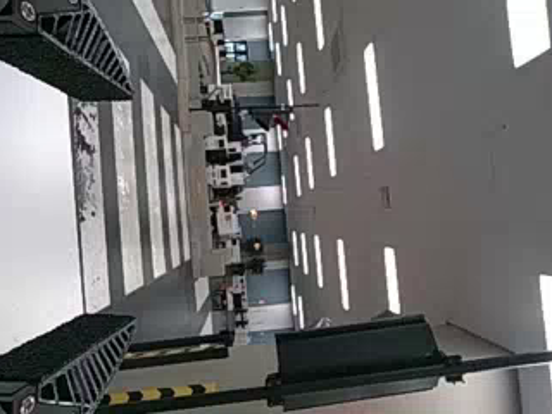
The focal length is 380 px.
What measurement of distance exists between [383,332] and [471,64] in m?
1.970

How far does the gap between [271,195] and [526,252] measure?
35.815ft

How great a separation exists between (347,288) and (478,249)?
4.118 m

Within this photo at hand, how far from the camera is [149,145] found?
4.288 metres

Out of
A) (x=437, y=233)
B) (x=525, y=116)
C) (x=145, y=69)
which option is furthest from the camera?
(x=145, y=69)

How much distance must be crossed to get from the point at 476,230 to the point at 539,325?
742mm

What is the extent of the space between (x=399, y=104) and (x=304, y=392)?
10.364 ft

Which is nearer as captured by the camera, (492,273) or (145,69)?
(492,273)

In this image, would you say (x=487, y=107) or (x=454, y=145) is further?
(x=454, y=145)

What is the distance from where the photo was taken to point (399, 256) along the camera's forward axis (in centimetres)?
416.5

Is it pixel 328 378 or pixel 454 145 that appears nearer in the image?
pixel 328 378

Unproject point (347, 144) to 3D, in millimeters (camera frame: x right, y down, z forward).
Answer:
(1131, -997, 5934)

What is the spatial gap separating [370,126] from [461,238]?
230.9 centimetres

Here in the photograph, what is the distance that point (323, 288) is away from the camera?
28.117 feet

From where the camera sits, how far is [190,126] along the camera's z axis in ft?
22.504

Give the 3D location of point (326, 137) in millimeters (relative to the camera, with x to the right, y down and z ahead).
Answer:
(959, -1319, 7074)

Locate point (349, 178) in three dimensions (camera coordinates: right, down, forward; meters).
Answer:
(1.172, -0.456, 6.012)

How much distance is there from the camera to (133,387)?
240.6 centimetres

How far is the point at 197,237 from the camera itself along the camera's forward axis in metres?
6.981

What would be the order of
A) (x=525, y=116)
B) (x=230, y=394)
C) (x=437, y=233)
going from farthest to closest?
(x=437, y=233) > (x=525, y=116) > (x=230, y=394)

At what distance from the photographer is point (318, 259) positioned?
9.123m

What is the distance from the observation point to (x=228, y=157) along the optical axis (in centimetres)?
975.3

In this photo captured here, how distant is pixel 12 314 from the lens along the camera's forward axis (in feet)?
1.743
